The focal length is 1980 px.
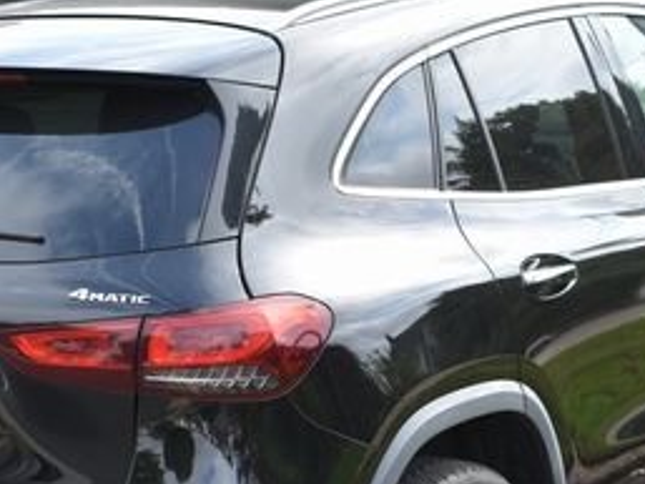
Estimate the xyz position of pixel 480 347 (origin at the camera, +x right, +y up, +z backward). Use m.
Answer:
(0.33, -0.22, -4.15)

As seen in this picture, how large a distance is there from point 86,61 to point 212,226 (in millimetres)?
492

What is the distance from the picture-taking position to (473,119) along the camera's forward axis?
451cm

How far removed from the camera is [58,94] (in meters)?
4.01

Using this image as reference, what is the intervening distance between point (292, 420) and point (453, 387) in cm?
49

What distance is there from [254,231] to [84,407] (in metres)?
0.47

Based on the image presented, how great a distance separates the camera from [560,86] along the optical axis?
4.86 metres

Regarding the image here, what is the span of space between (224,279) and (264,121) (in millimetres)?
403

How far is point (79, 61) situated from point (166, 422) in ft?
2.70

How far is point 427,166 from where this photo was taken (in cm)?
432

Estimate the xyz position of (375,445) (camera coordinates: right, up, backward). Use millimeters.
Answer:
(102, -392, -3809)

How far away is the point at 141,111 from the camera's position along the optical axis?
395 cm

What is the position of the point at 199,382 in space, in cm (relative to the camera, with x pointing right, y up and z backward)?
(-23, -26, -362)

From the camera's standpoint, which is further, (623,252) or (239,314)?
(623,252)

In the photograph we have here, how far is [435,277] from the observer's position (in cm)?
408

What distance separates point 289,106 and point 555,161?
941 mm

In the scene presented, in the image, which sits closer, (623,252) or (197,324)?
(197,324)

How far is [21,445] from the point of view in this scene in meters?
3.73

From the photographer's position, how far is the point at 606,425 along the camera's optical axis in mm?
4616

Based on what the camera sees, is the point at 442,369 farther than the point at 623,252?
No

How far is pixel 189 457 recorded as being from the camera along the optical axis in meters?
3.62
